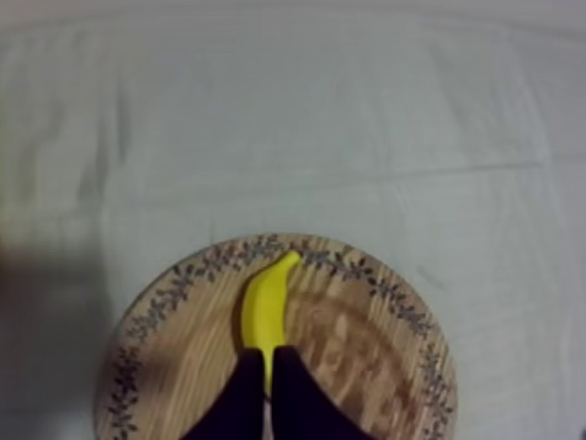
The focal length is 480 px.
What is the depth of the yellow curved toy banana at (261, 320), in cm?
42.5
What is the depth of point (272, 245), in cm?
43.9
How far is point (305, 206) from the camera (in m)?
0.470
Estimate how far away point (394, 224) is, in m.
0.473
